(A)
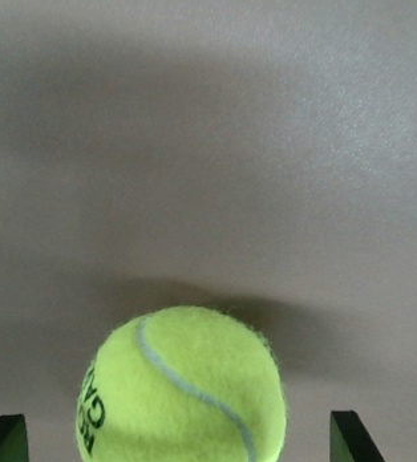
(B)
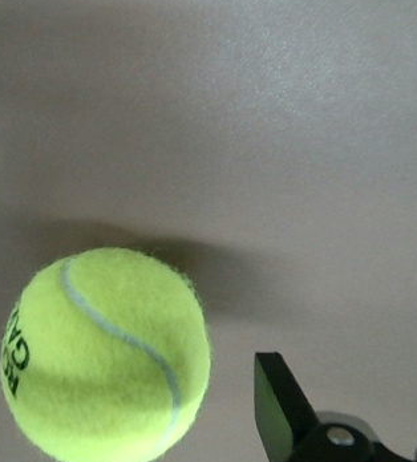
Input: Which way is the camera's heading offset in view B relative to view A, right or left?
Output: right
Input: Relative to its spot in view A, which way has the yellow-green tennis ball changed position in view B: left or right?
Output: left
